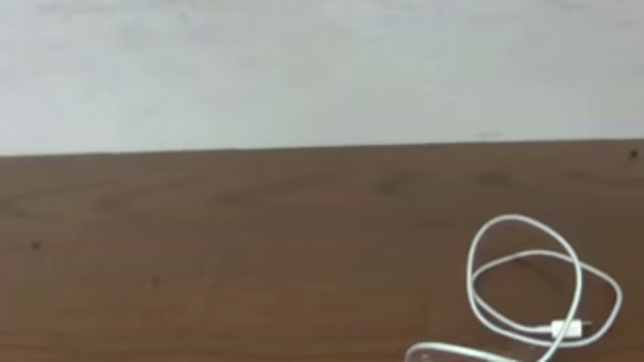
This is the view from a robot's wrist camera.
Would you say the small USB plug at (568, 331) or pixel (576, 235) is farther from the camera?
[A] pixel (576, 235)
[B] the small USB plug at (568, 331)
A
